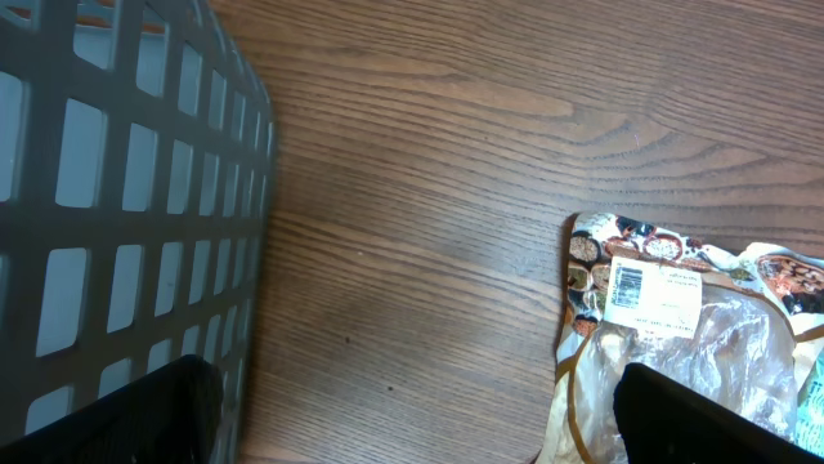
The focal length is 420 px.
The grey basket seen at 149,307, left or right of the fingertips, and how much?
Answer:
left: 94mm
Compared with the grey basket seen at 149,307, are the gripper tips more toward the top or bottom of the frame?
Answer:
bottom
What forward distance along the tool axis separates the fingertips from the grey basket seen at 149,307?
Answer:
52mm
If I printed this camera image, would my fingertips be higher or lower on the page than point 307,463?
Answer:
higher
